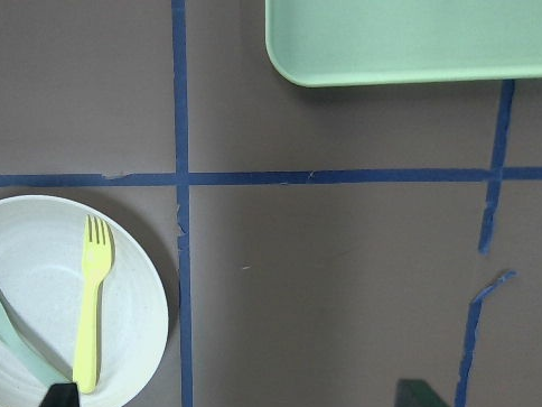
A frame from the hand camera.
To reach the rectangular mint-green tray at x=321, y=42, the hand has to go right.
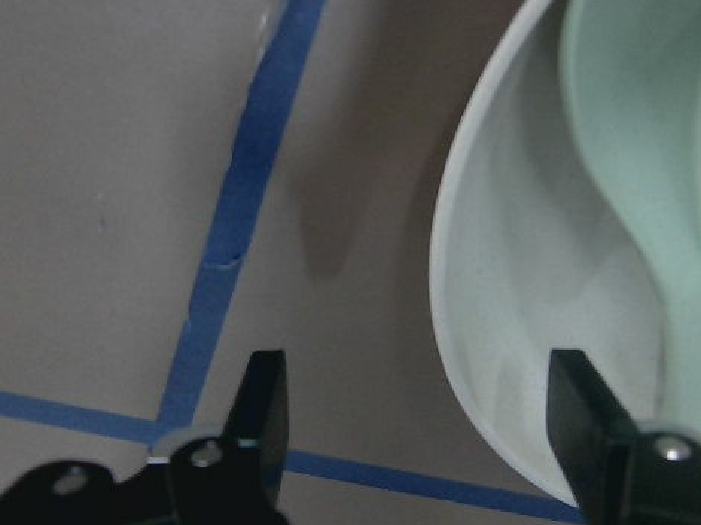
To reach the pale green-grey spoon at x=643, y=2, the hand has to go right.
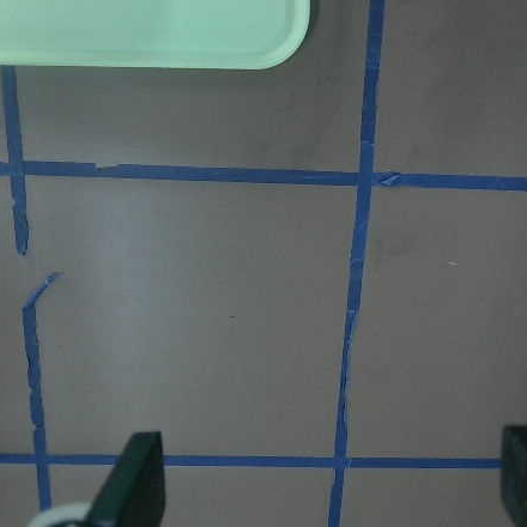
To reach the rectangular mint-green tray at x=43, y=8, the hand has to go left.
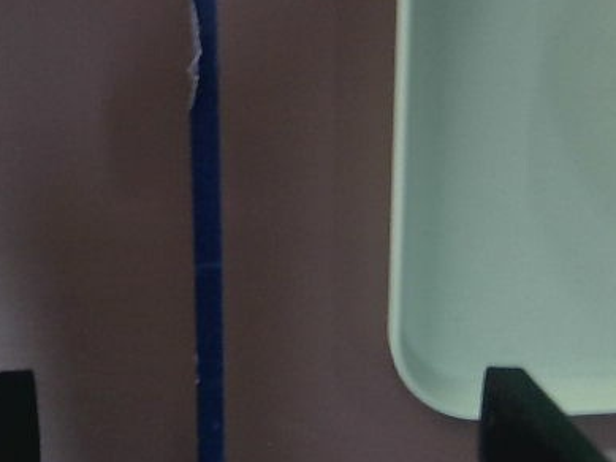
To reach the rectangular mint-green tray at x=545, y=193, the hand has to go right.
